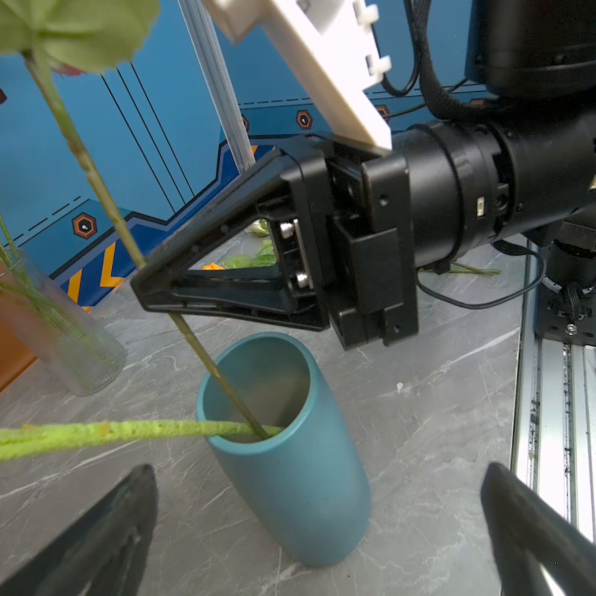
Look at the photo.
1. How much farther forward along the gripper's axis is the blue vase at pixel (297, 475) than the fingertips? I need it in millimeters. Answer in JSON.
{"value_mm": 61}
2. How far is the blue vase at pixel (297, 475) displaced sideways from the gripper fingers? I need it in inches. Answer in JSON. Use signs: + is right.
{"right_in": -0.4}
